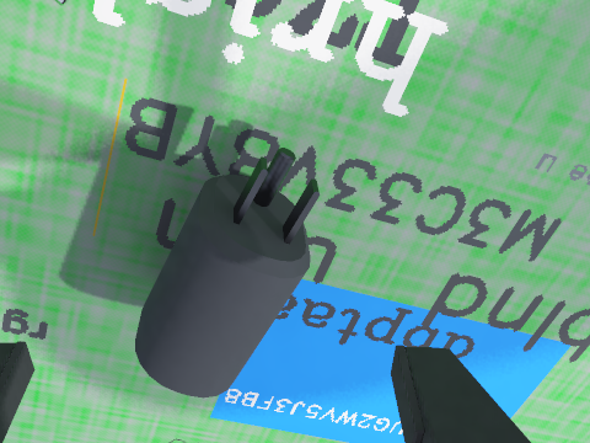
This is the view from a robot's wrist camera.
the surface at x=361, y=299 or the plug at pixel x=225, y=279 farther away - The surface at x=361, y=299.
the surface at x=588, y=12 distance to camera - 13.7 cm.
the surface at x=30, y=348 camera range - 18.2 cm.
depth of the surface at x=196, y=6 - 13.0 cm.
the surface at x=566, y=352 z-depth - 19.9 cm.
the surface at x=97, y=64 z distance from camera - 13.5 cm.
